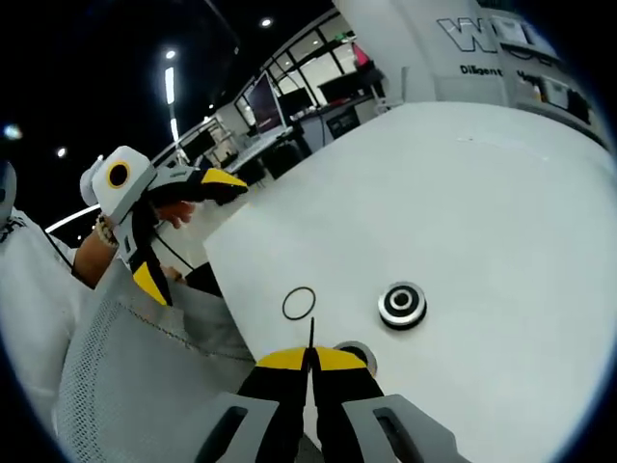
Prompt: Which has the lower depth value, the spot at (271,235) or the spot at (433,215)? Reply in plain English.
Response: From the camera's viewpoint, the closer of the spot at (271,235) and the spot at (433,215) is the spot at (433,215).

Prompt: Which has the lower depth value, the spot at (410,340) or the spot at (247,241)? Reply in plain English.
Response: From the camera's viewpoint, the closer of the spot at (410,340) and the spot at (247,241) is the spot at (410,340).

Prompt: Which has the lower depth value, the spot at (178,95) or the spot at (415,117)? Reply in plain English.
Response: From the camera's viewpoint, the closer of the spot at (178,95) and the spot at (415,117) is the spot at (415,117).

